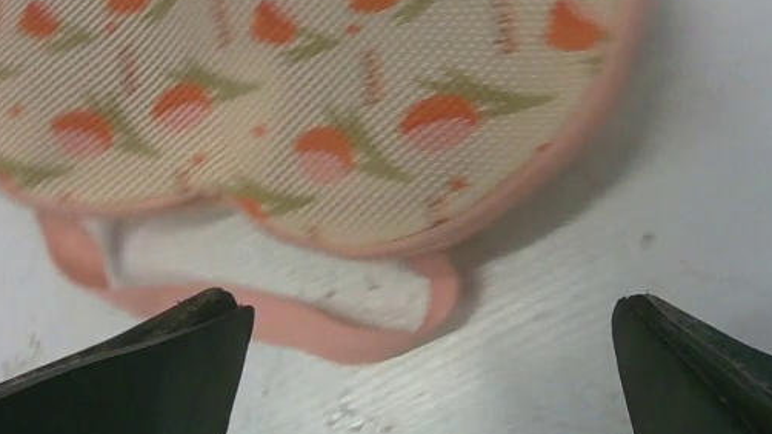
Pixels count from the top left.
how far do I still have to push forward to be even with the pink strap
Report lengths in mm. Digits only.
66
how far do I still have to push forward to be even with the bag at column 312, row 42
Report lengths in mm. Digits only.
141
The gripper needs to line up with the bag at column 312, row 42; what side-to-side move does that take (mm)? Digits only. Use signs: + is left.
+47
Give the horizontal offset in the image from the fingertips to the pink strap. Report lengths in mm. Digits only. Use signs: + is left.
+58
